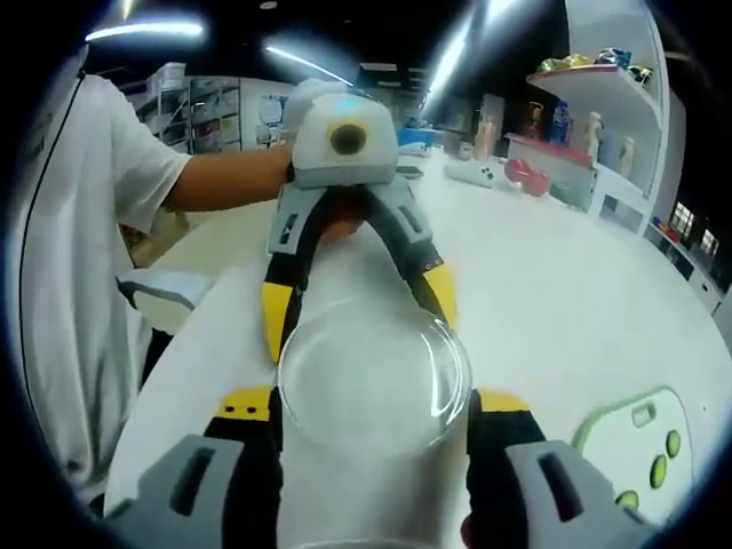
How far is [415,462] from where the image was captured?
0.090m

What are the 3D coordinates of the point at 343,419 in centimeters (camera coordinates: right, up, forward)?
(-1.7, -7.2, 10.4)

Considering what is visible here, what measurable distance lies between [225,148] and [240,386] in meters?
5.106

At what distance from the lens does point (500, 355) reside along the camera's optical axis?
143mm

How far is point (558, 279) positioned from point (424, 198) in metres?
0.251

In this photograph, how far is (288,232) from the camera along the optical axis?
6.02 inches

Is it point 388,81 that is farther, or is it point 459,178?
point 388,81

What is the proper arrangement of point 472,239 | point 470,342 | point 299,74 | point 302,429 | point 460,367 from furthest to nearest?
point 299,74 > point 472,239 > point 470,342 > point 460,367 > point 302,429

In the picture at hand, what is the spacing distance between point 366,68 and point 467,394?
6.895m

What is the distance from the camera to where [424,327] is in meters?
0.154

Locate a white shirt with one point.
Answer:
(69, 262)

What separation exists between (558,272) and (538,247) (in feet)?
0.190

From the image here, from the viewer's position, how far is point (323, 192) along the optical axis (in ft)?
0.548

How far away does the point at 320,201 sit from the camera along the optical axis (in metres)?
0.166

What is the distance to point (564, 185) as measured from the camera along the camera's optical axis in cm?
59.0

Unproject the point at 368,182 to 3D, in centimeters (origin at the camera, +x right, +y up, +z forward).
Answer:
(-0.7, 6.9, 17.1)

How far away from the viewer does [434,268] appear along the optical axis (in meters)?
0.155

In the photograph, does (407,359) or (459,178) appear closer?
(407,359)

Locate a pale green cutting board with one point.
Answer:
(634, 458)
